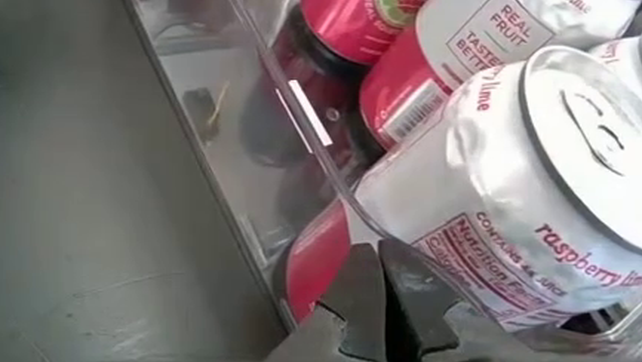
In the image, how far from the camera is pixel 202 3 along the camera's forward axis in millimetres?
257

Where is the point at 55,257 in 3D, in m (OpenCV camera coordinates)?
(-0.093, 0.027, 0.166)

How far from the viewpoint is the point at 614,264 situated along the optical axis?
4.27 inches

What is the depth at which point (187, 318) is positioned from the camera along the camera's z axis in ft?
0.580

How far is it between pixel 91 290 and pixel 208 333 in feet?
0.144

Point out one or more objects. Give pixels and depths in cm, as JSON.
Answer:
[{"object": "pink-and-white can", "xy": [552, 196], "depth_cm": 10.5}]

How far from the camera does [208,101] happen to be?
228 millimetres

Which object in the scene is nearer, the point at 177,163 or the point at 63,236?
the point at 63,236

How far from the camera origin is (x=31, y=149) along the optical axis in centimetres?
18.0

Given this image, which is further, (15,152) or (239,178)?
(239,178)

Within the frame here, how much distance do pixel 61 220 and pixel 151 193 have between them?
0.112 feet

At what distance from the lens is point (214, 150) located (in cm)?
21.6

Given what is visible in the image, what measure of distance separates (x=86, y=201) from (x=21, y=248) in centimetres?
2.7

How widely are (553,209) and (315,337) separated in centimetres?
6.7

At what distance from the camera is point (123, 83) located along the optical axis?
0.212m

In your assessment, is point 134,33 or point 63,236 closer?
point 63,236

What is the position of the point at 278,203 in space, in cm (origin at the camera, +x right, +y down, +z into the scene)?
(-2.0, 1.0, 21.8)

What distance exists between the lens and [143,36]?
22.9cm
